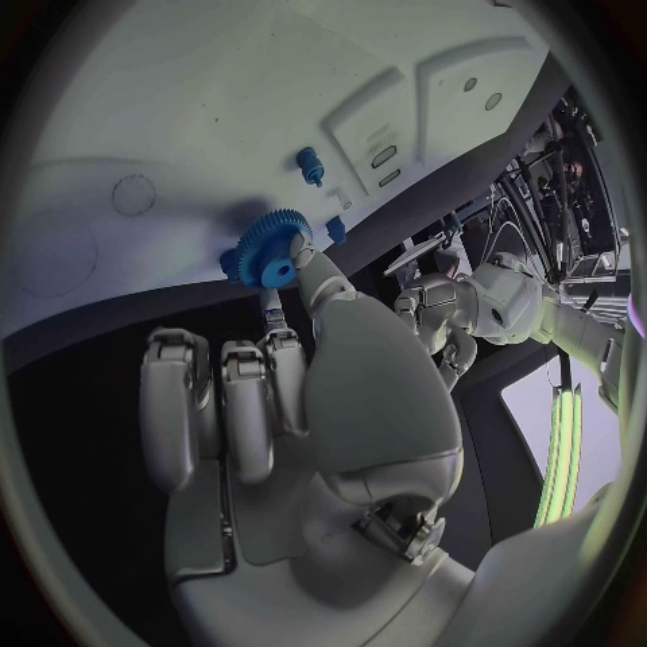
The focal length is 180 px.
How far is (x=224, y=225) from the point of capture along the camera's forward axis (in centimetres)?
11.8

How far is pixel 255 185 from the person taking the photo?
10.1 cm

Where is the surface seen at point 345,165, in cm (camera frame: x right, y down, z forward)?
(2.1, -10.0, 12.2)

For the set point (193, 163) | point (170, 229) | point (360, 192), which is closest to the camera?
point (193, 163)

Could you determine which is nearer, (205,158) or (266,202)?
(205,158)

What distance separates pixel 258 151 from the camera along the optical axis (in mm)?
80

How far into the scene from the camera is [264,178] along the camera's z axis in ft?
0.33

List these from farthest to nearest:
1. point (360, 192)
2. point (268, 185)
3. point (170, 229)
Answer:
point (360, 192) → point (268, 185) → point (170, 229)

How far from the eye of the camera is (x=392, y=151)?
11.4 cm

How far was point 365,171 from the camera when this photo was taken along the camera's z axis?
12.9cm

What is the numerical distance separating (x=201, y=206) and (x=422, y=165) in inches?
8.35

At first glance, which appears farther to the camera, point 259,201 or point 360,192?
point 360,192

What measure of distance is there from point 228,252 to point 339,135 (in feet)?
0.39

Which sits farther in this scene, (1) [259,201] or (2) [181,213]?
(1) [259,201]

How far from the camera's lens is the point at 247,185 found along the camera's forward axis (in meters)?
0.10

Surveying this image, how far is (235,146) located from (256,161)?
0.057 feet

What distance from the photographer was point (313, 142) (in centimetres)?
9.1

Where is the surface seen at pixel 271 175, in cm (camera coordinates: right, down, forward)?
(-3.1, -7.7, 10.2)

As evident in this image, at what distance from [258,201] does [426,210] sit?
38.3cm

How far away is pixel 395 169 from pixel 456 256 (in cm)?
171.3

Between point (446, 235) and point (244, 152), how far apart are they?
5.499ft

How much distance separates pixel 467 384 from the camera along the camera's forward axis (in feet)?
6.60

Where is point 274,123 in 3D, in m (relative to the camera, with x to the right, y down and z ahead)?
(-0.022, -0.081, 0.069)
